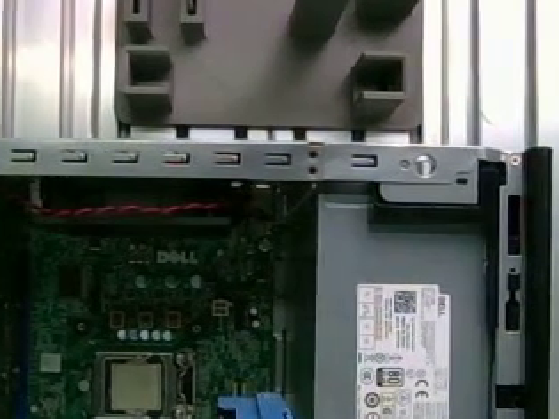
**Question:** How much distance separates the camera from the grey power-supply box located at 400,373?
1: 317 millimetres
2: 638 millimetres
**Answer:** 1: 317 millimetres

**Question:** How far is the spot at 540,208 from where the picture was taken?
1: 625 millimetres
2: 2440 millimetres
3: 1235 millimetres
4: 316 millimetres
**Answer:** 4: 316 millimetres

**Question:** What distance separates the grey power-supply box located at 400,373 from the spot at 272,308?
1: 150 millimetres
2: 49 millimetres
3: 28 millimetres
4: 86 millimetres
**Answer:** 1: 150 millimetres

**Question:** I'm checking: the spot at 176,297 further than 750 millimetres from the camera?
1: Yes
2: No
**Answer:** 2: No

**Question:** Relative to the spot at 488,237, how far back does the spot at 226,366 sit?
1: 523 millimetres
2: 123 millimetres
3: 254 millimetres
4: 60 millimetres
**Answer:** 2: 123 millimetres

